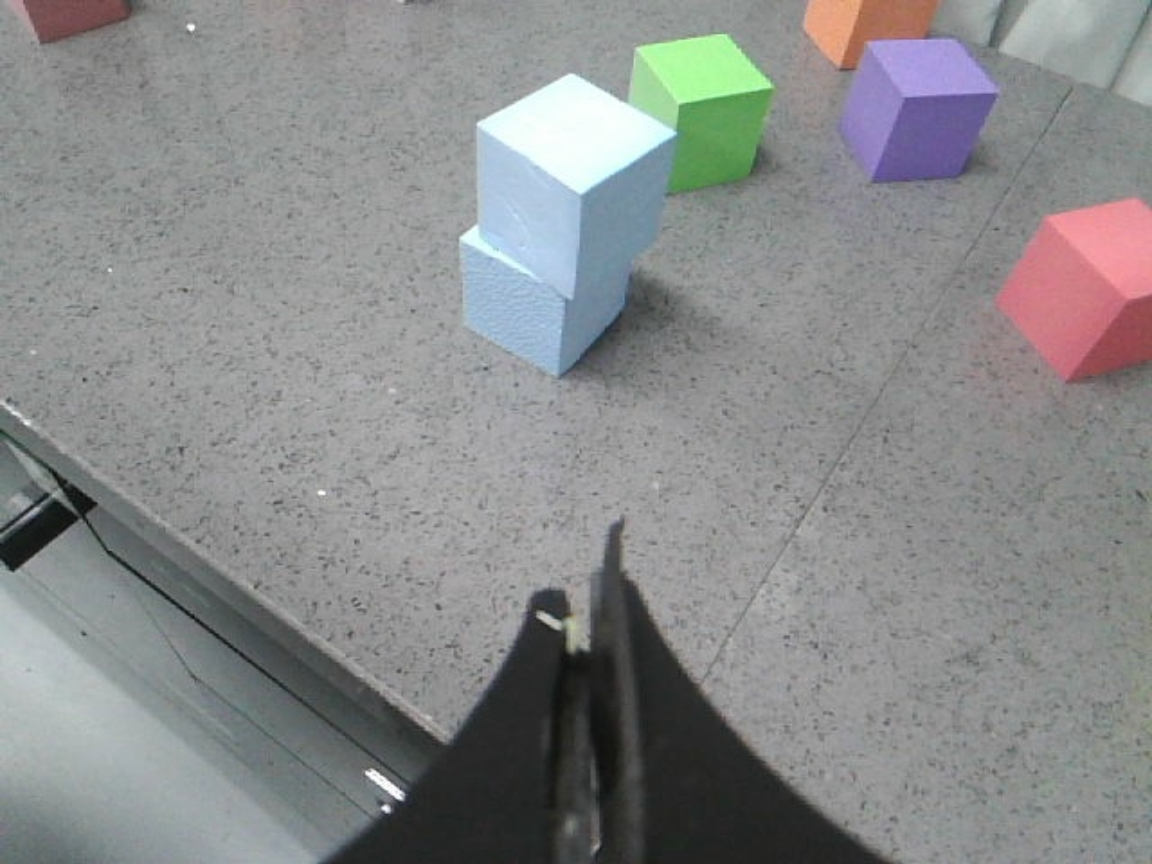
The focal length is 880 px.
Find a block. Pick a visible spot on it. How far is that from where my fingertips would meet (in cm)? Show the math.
Where the fingertips would meet: at (593, 654), depth ≈ 11.7 cm
Block: at (1077, 288), depth ≈ 44.0 cm
Ahead = object depth − fingertip depth = 44.0 − 11.7 = 32.3 cm
Right of the fingertips ≈ 24.6 cm
Down from the fingertips ≈ -9.2 cm
Distance = √(ahead² + right² + down²) = √(32.3² + 24.6² + (-9.2)²) = 41.6 cm
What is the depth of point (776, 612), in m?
0.367
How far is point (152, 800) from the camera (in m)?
1.048
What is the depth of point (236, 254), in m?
0.475
